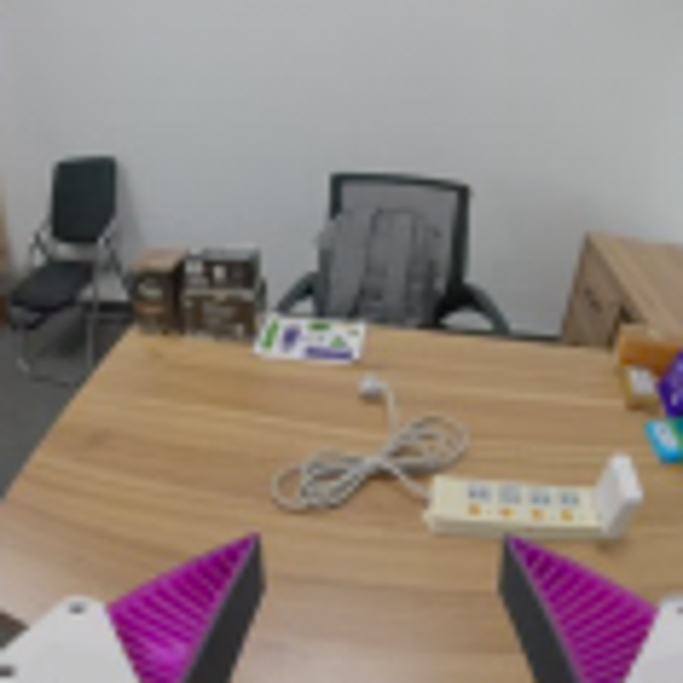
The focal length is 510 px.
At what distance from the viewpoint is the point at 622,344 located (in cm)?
86.2

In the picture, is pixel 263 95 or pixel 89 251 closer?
pixel 263 95

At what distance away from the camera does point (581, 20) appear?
55.76 inches

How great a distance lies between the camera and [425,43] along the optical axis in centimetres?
157.3

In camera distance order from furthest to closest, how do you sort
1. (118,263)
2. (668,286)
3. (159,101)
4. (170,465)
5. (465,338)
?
(118,263), (159,101), (668,286), (465,338), (170,465)

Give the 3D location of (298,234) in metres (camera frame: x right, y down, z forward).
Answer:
(-0.183, -0.440, 2.052)

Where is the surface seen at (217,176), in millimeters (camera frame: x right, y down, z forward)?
(-514, -667, 1944)

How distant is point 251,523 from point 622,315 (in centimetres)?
109.0

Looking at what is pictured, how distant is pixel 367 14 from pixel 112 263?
145.3 cm

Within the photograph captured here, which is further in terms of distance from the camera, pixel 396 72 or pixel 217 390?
pixel 396 72

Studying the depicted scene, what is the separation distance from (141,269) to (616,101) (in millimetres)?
1748

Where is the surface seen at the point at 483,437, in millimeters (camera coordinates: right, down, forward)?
(215, 146, 744)

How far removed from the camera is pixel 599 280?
1379 millimetres

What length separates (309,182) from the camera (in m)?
1.92

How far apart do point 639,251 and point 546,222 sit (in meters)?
0.49

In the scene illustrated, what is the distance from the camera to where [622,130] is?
1.62 m

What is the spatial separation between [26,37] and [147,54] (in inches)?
28.09

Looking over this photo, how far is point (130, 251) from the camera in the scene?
7.129ft

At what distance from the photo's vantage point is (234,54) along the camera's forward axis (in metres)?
1.66

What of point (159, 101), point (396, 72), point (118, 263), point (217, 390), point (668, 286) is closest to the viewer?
point (217, 390)

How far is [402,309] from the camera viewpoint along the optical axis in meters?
1.33

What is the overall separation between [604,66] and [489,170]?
63.6cm

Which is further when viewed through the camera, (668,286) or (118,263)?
(118,263)
